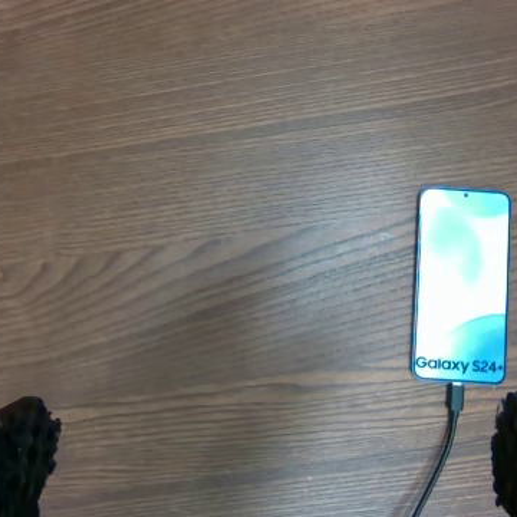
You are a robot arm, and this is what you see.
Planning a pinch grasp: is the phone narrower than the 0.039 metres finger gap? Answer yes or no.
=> no
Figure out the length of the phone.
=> It comes to about 0.158 metres.
